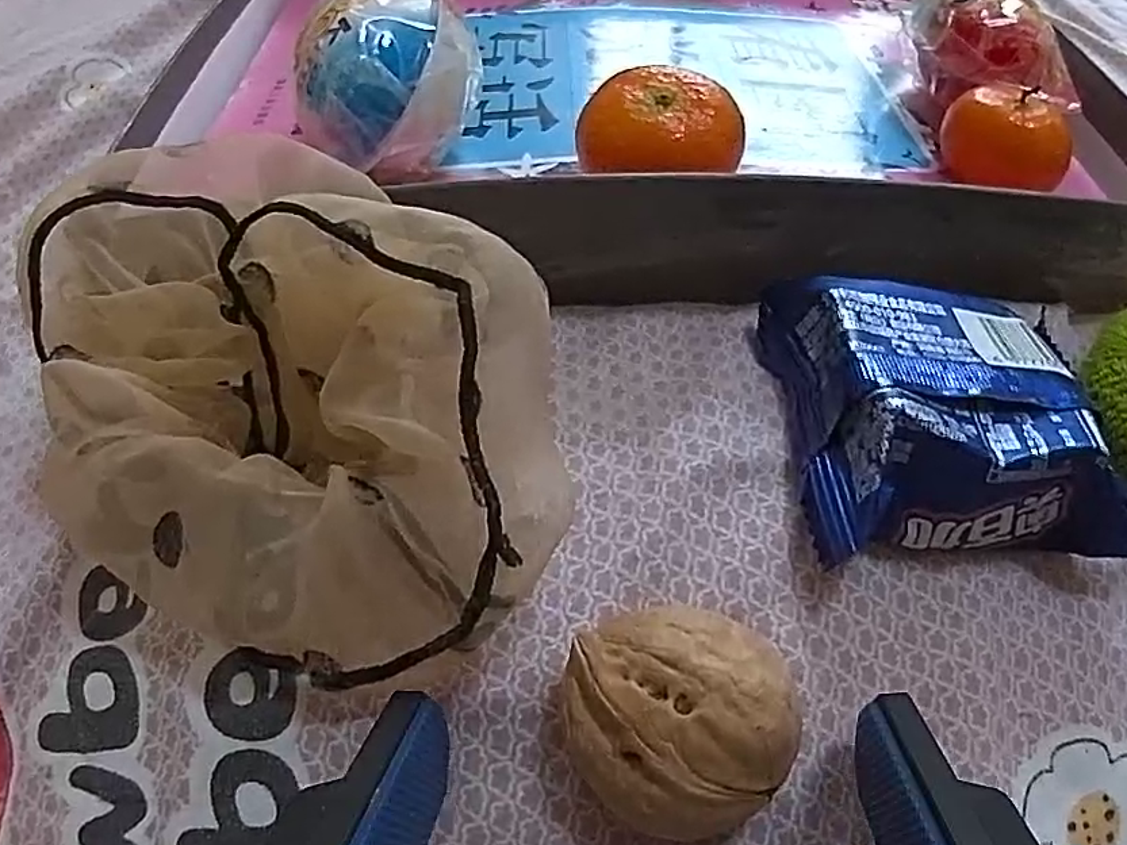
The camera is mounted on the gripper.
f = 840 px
Question: Jaw opening for the walnut, in inches?
Answer: 1.4 in.

Question: Let me know the depth of the walnut. I need it in inches.
Answer: 4.1 in.

Question: What's the depth of the grey tray in this frame, in inches?
Answer: 7.1 in.

Question: Looking at this photo, what's the depth of the blue snack packet, in inches?
Answer: 5.3 in.

Question: How much is the distance from the walnut at (679, 723) to the grey tray at (877, 239), in inches?
Answer: 4.9 in.

